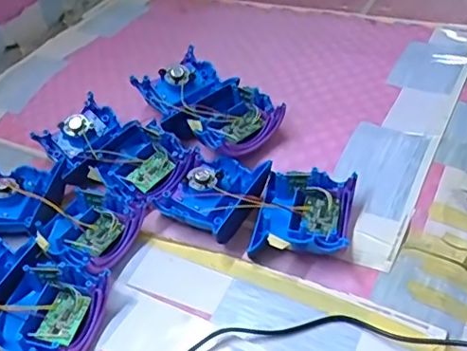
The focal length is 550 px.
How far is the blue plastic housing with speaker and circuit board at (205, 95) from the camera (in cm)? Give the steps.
Edges: (131, 76), (252, 151)
Actual size ≈ 14.8 cm
Apparent size = √((252 − 131)² + (151 − 76)²) = 142 px
Distance from the camera = focal length × actual size ÷ apparent size = 550 × 14.8 ÷ 142 = 57.3 cm
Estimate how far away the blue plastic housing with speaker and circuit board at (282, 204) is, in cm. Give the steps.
Edges: (153, 200), (348, 227)
Actual size ≈ 17.2 cm
Apparent size = √((348 − 153)² + (227 − 200)²) = 197 px
Distance from the camera = focal length × actual size ÷ apparent size = 550 × 17.2 ÷ 197 = 48.0 cm
